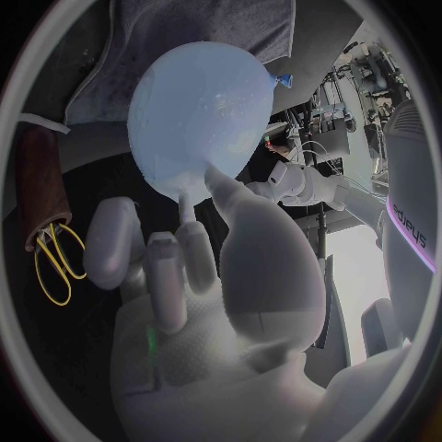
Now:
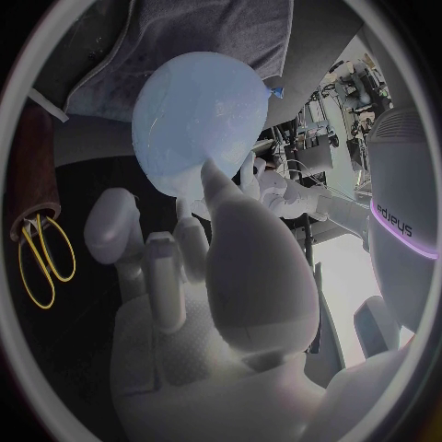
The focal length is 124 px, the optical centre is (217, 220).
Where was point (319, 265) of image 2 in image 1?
[331, 258]
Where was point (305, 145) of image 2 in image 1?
[320, 128]
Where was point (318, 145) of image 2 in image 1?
[334, 128]
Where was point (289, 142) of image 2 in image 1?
[303, 125]
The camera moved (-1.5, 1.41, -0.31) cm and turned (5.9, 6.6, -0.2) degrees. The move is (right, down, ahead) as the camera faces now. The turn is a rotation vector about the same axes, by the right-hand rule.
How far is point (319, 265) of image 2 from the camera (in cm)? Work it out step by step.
Same point in image 1: (331, 258)
Lens distortion: too large to triangulate
Estimated depth ≈ 49.6 cm
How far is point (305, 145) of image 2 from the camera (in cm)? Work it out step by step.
Same point in image 1: (320, 128)
Lens distortion: too large to triangulate
Estimated depth ≈ 109.7 cm
